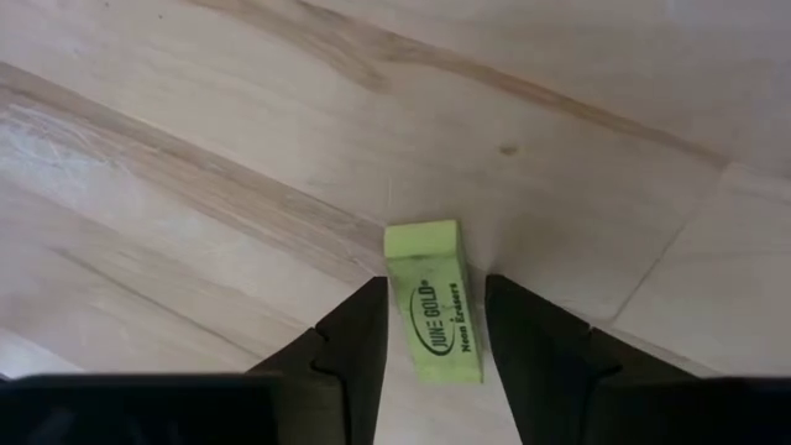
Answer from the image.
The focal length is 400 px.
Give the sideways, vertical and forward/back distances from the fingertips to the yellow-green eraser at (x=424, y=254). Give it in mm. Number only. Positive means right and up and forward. [-4, 16, -10]
